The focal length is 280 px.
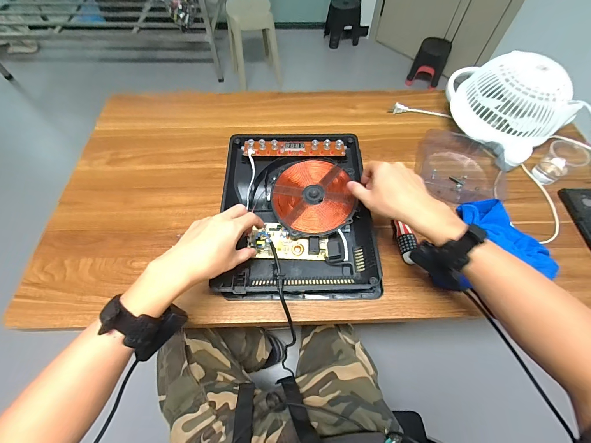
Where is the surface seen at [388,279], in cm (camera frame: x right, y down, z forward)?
(16.6, 10.4, 49.8)

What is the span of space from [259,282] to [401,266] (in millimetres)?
260

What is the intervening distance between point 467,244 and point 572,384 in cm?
15.9

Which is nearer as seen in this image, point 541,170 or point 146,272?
point 146,272

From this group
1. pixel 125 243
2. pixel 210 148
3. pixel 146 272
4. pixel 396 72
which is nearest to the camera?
pixel 146 272

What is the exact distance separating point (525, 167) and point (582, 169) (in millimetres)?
99

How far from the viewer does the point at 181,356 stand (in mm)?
597

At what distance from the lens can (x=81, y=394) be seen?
0.895ft

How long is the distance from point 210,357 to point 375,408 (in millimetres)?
361

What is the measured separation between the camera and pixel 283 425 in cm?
52.3

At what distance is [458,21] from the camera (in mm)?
1980

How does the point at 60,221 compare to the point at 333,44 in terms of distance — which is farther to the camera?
the point at 333,44

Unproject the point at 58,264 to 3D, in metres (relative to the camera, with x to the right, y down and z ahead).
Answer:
(-0.432, 0.079, 0.509)

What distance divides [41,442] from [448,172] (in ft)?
2.482

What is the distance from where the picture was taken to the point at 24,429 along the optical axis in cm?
24.7

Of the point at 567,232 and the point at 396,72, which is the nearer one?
the point at 567,232

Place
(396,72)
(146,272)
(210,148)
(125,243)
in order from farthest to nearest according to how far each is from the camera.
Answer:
1. (396,72)
2. (210,148)
3. (125,243)
4. (146,272)

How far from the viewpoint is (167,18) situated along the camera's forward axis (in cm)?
181.2

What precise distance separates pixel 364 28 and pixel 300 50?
57.0 centimetres

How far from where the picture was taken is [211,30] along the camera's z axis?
5.852 ft

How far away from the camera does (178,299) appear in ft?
1.546

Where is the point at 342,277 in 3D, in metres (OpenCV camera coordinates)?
(0.080, 0.096, 0.478)

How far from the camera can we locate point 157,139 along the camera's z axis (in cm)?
66.7
